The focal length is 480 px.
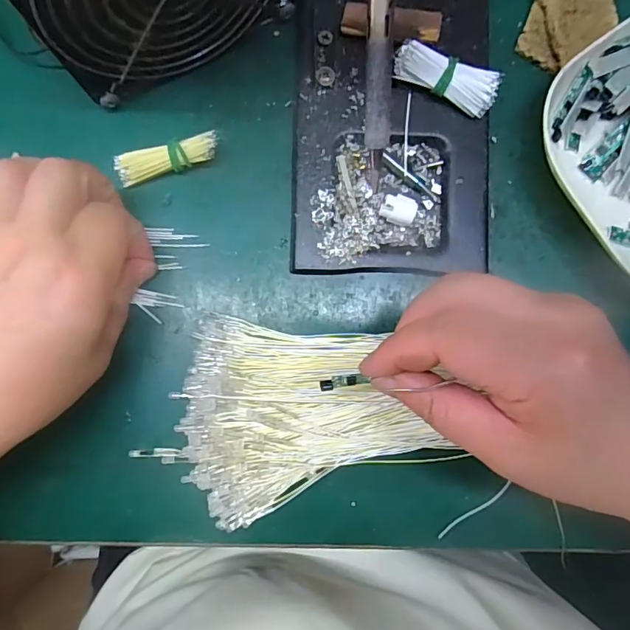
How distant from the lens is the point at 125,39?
8.26 inches

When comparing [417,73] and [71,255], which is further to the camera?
[417,73]

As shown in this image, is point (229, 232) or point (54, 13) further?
point (229, 232)

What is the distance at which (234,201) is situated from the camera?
25.2 centimetres

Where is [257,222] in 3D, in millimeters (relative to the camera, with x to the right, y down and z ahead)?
(-30, -49, 252)

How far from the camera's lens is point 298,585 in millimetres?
240

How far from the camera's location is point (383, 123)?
0.149 m

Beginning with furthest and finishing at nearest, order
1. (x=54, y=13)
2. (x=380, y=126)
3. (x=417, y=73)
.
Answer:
(x=417, y=73), (x=54, y=13), (x=380, y=126)

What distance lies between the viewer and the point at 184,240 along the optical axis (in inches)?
9.79

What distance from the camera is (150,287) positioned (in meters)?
0.246

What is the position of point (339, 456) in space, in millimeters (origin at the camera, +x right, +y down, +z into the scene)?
(13, 72, 242)

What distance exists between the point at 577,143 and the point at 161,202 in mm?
220

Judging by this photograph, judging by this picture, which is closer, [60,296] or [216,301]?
[60,296]

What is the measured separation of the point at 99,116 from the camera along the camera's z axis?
0.832ft

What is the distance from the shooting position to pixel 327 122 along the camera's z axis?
243 mm

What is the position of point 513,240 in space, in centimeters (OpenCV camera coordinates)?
(10.7, -4.0, 25.6)

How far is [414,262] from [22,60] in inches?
9.11

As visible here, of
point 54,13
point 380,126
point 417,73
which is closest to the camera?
point 380,126

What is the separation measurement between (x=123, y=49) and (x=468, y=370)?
0.202 m

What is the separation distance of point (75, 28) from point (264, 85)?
94mm

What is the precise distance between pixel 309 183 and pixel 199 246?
6.6 centimetres

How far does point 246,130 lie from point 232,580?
9.31 inches

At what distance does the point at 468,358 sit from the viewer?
0.523 feet
